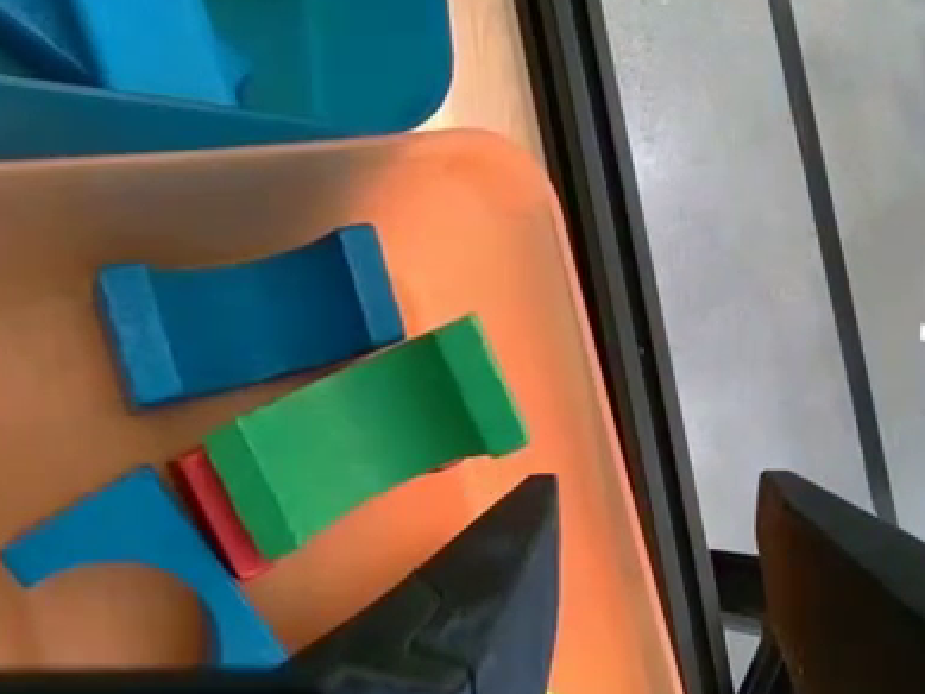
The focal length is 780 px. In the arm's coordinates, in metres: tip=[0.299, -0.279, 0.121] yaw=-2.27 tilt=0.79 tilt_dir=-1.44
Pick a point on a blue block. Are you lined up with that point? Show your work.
Blue block: pixel (215, 329)
Where the gripper would land, going straight down: (371, 520)
Error right in the picture: about -0.044 m
Error up in the picture: about 0.041 m
Picture right, in the arm's axes = (cos(yaw), sin(yaw)) = (cos(-2.27), sin(-2.27)) = (-0.644, -0.765)
Picture up, in the arm's axes = (-sin(yaw), cos(yaw)) = (0.765, -0.644)
Move = error right * picture right + error up * picture up = -0.044 * (-0.644, -0.765) + 0.041 * (0.765, -0.644) = (0.060, 0.007) m
Goal = tip + move = (0.299, -0.279) + (0.060, 0.007) = (0.359, -0.272) m
Distance to move = sqrt(0.060^2 + 0.007^2) = 0.060 m
Lined up (within 0.02 m)? 0.060 >= 0.02, so no
